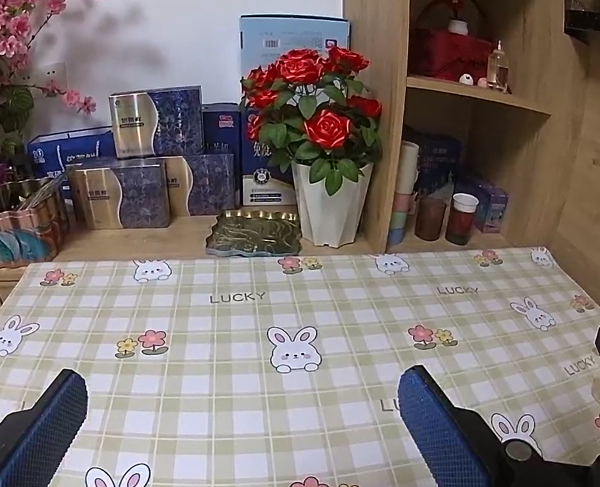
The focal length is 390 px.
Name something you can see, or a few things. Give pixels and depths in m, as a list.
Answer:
- table (218, 381): 0.474 m

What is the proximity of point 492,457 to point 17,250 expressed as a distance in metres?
0.905

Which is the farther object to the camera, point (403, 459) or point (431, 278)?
point (431, 278)

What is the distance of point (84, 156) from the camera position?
0.886 meters

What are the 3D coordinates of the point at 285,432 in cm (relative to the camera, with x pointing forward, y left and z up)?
(41.3, 1.1, -21.9)

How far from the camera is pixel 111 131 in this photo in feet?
2.888

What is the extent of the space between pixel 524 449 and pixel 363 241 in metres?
0.828

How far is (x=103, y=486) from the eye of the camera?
31.3 cm

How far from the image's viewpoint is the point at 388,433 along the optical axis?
41.9 centimetres

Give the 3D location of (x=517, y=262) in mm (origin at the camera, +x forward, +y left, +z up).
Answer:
(812, -516, -38)

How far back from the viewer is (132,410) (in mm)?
412

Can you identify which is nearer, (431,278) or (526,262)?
(431,278)

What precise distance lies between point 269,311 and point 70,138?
72.1 cm

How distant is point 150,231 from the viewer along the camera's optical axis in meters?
0.890

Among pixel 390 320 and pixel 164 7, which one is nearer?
pixel 390 320

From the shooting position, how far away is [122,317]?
563mm

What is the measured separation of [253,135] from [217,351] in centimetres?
46.0

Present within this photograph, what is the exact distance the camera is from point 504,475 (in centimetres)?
6.7
